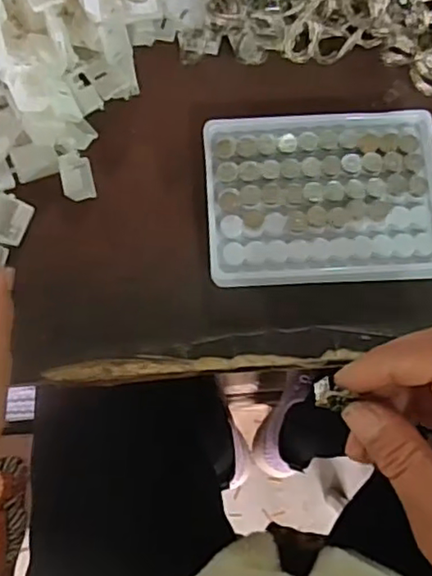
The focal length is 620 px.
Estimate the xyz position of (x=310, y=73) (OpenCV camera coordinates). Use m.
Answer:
(0.059, -0.135, 0.388)

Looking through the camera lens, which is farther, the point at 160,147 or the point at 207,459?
the point at 207,459

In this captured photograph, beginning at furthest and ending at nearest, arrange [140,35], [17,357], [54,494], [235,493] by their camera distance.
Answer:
[235,493] → [54,494] → [140,35] → [17,357]

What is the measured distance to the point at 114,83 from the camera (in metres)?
0.37

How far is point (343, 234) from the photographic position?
34.3 centimetres

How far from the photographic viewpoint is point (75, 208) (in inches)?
14.49

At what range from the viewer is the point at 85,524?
0.47m

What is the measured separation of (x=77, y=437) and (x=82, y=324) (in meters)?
0.16

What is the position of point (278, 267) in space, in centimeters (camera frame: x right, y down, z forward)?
(3.4, -1.1, 34.3)

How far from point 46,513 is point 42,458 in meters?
0.04

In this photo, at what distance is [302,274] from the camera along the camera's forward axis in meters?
0.34

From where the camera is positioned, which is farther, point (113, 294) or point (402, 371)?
point (113, 294)

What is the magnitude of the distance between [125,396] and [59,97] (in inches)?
9.38

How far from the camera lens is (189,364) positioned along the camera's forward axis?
13.76 inches

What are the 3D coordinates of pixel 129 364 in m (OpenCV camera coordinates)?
(-0.048, 0.042, 0.345)

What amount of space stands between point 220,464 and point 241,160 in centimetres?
53.8

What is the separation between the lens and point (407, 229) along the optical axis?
346 millimetres

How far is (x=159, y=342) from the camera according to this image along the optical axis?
0.35 m

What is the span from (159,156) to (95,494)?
26.5 cm

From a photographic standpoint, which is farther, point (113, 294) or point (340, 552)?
point (340, 552)

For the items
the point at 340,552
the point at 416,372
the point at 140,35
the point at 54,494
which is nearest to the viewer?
the point at 416,372

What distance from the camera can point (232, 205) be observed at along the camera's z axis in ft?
1.14

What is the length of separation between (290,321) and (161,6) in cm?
20.4
